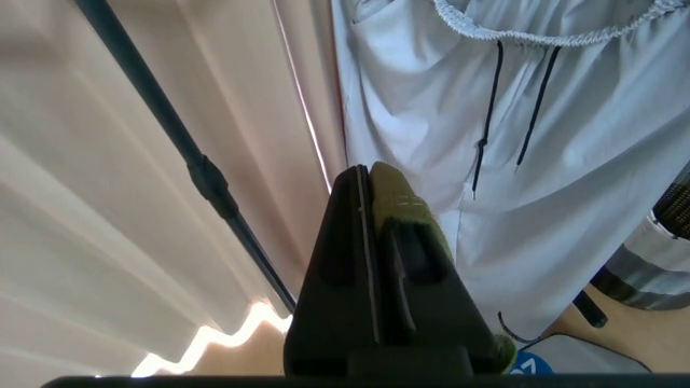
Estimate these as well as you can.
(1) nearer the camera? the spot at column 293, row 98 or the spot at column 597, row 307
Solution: Going with the spot at column 293, row 98.
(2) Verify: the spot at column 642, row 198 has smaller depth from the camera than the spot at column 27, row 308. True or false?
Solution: true
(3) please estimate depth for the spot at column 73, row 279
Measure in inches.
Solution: The camera is 24.6 inches from the spot at column 73, row 279.
